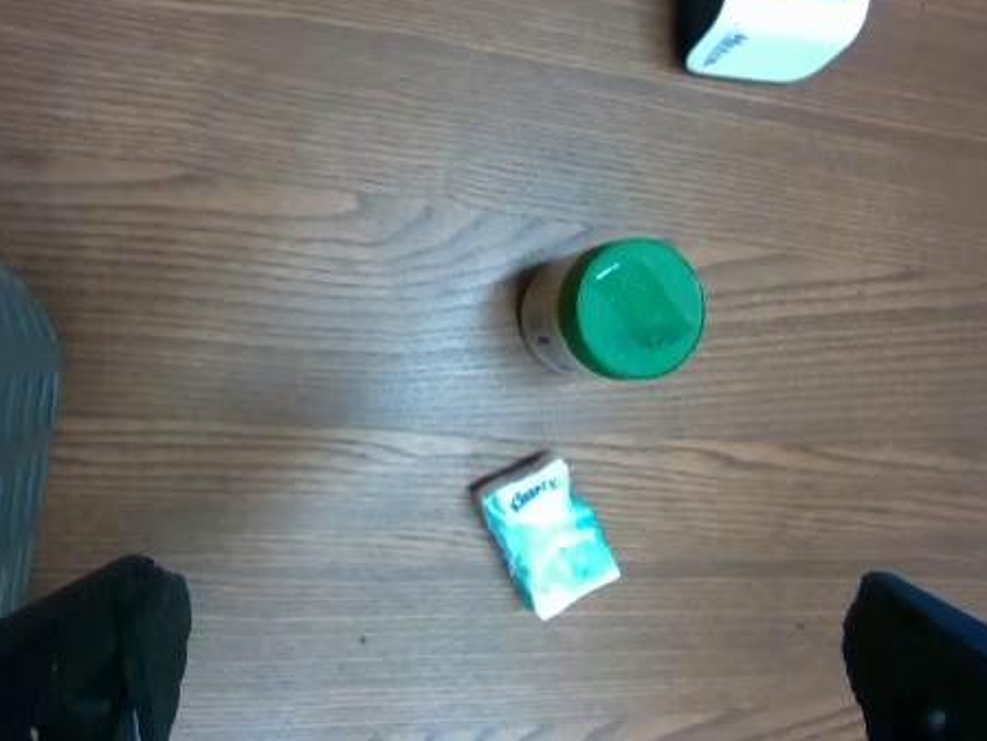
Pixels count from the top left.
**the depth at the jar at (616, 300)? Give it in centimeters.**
32.1

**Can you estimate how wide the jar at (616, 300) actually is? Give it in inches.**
2.4

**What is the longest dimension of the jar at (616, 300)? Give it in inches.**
3.7

